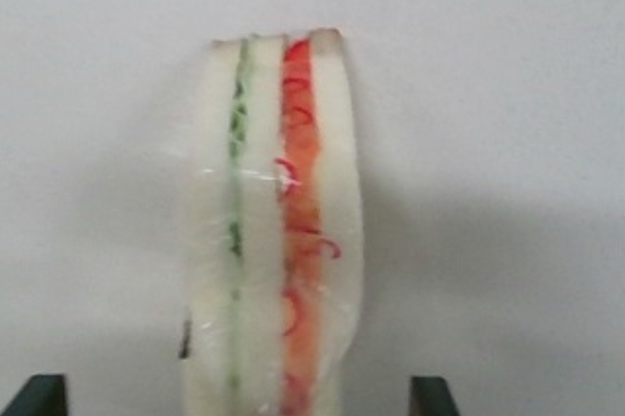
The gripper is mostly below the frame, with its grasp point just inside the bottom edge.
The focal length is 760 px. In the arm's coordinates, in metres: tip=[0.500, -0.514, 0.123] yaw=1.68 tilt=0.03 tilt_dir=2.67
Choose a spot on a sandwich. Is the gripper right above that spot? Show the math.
Sandwich: at (266, 286)
Where the gripper would land: (254, 308)
Offset right in the image: about 0.003 m
Offset up in the image: about 0.007 m
Image right, in the arm's axes = (cos(yaw), sin(yaw)) = (cos(1.68), sin(1.68)) = (-0.109, 0.994)
Image up, in the arm's axes = (-sin(yaw), cos(yaw)) = (-0.994, -0.109)
Move = offset right * image right + offset up * image up = 0.003 * (-0.109, 0.994) + 0.007 * (-0.994, -0.109) = (-0.007, 0.002) m
Goal = tip + move = (0.500, -0.514) + (-0.007, 0.002) = (0.493, -0.512) m
Distance to move = sqrt((-0.007)^2 + 0.002^2) = 0.007 m
Lined up (within 0.02 m)? 0.007 < 0.02, so yes
